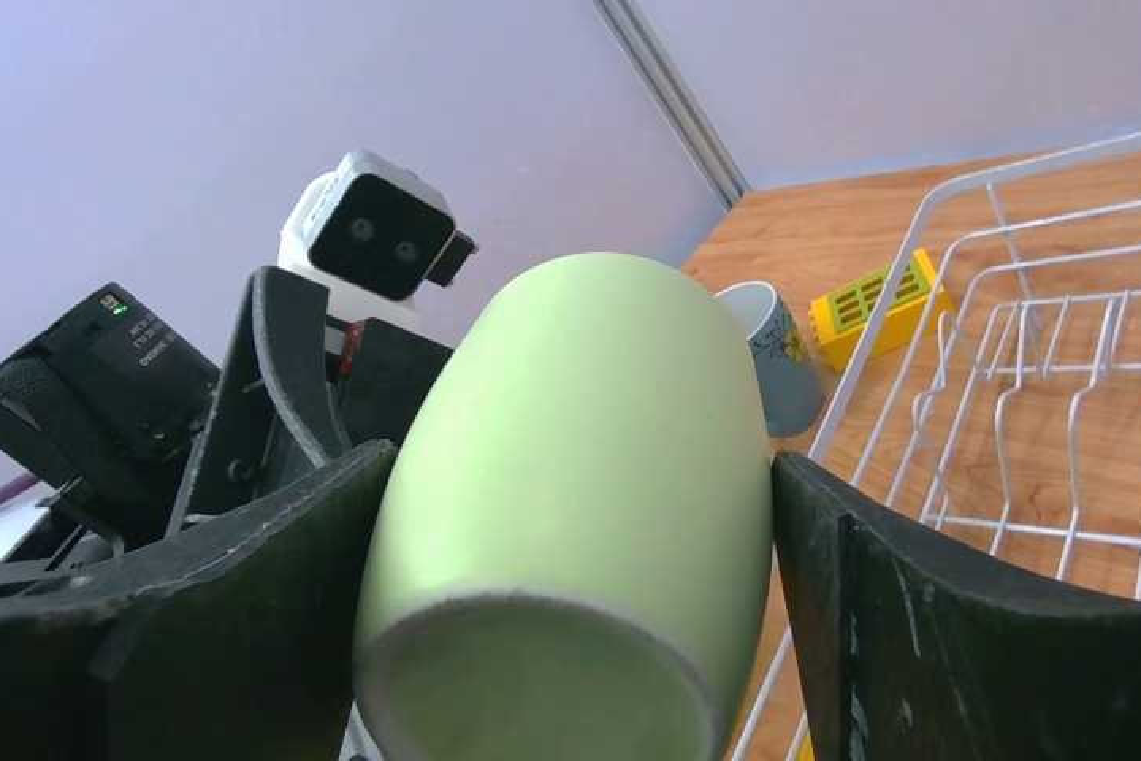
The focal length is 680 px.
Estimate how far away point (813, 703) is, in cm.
11.5
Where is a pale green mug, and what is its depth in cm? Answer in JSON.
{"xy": [569, 563], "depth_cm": 9.9}
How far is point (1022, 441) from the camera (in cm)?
40.0
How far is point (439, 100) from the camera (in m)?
0.718
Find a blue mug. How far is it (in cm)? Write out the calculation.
Position in the image: (788, 381)
Edges: (746, 282), (803, 430)
Span in pixels = √((803 - 746)² + (430 - 282)²) = 159 px
Actual span ≈ 11.9 cm
Distance = focal length · actual span / span in pixels = 680 · 11.9 / 159 = 50.9 cm
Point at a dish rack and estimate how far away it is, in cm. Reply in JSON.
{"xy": [1073, 435], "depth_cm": 36.1}
